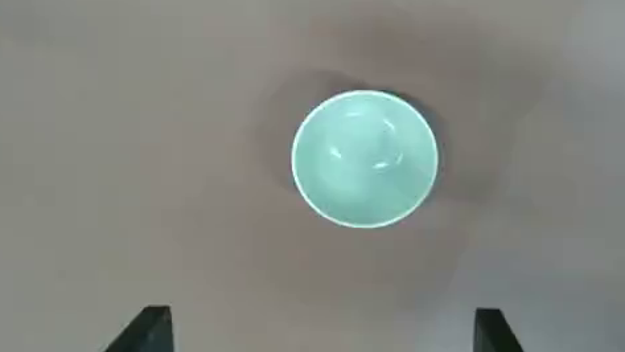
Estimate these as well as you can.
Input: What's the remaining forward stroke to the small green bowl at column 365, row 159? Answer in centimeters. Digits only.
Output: 31
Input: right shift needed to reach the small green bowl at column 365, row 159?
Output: Yes
